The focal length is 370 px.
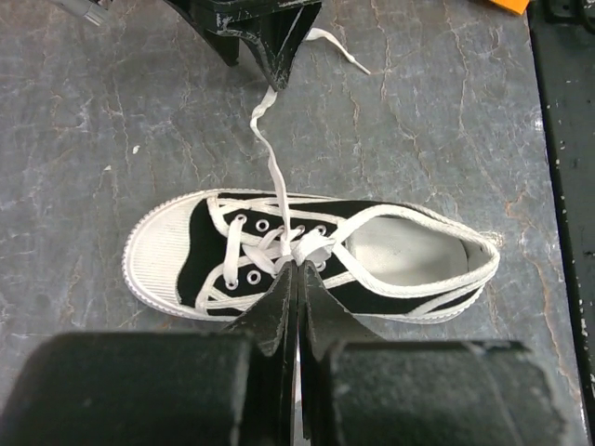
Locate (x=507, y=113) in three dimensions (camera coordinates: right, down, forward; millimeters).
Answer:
(181, -98, 320)

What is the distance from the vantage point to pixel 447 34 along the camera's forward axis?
341 millimetres

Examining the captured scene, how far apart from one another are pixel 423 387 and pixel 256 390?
0.84 inches

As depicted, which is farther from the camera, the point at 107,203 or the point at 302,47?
the point at 302,47

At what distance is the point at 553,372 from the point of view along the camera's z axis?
0.867 feet

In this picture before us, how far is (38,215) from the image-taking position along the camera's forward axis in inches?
11.35

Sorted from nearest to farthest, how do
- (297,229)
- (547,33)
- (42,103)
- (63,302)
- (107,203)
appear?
(297,229), (63,302), (107,203), (42,103), (547,33)

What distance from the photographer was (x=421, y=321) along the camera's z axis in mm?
255

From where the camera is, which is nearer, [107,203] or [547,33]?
[107,203]

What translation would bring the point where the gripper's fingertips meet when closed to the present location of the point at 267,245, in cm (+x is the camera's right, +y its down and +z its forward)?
(-2.1, -0.5, 8.0)

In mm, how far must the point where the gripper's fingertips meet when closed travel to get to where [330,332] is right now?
69

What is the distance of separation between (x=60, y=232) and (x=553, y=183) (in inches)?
15.93

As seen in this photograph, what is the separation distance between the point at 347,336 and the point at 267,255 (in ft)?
0.49

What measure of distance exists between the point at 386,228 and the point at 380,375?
0.742 ft

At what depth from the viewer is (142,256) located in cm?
24.3

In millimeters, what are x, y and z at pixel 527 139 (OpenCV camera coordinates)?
(195, -74, 314)

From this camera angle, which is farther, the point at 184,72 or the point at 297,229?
the point at 184,72

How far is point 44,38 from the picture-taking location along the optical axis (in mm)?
333

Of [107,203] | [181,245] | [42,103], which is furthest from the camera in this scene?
[42,103]

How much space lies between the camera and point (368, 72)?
329 mm

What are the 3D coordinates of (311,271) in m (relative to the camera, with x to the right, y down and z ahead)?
(0.003, 0.017, 0.134)

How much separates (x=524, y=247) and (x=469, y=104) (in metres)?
0.13

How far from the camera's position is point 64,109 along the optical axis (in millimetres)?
314

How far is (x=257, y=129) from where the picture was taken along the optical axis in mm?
288

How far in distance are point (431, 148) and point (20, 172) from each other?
13.54 inches

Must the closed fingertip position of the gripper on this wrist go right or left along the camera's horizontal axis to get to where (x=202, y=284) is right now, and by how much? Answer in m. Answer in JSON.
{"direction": "left", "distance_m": 0.063}

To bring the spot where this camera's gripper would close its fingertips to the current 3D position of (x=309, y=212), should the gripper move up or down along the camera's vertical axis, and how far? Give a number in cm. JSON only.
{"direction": "up", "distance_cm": 2.6}
